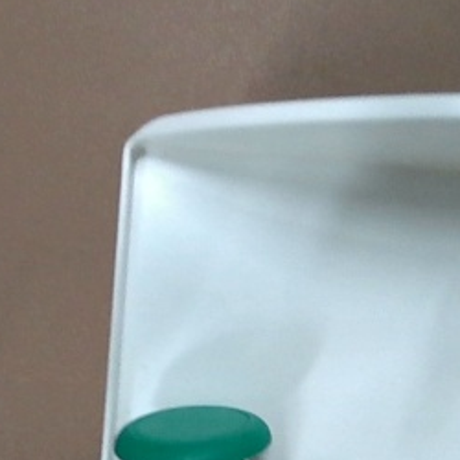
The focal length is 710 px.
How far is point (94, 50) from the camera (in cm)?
27.7
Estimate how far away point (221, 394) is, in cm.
19.6
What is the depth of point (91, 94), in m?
0.28
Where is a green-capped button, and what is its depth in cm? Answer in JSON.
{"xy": [190, 448], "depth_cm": 16.0}
